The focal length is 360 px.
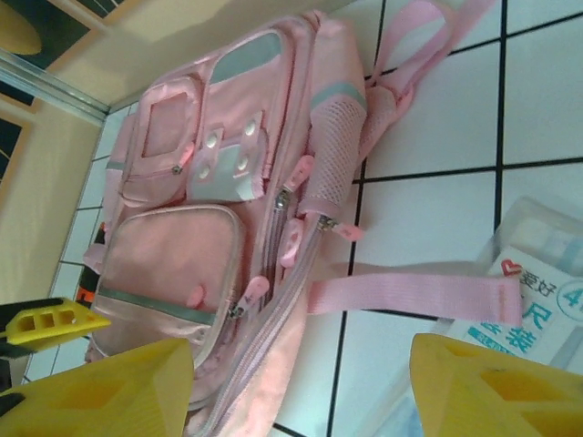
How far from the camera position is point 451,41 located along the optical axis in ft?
0.915

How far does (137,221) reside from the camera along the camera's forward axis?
398 millimetres

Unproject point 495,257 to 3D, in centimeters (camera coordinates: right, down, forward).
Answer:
(12.4, 2.1, 21.7)

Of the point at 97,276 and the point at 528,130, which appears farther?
the point at 97,276

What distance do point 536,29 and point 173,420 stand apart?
0.307 meters

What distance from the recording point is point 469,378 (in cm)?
6.6

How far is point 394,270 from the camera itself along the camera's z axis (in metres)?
0.256

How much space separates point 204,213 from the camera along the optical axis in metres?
0.315

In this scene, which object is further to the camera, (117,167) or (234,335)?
(117,167)

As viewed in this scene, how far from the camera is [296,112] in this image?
0.284 m

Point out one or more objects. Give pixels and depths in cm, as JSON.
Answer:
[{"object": "bag", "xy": [218, 181], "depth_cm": 32.5}]

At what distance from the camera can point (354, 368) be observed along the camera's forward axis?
0.831 ft

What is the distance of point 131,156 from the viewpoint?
0.457 metres

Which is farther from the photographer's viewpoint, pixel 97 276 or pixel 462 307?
pixel 97 276

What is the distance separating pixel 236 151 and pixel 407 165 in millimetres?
147

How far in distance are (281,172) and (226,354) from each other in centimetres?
14.1

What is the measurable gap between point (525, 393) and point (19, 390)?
9.7cm

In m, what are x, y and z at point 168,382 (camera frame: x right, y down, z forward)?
(-0.027, 0.035, 0.079)
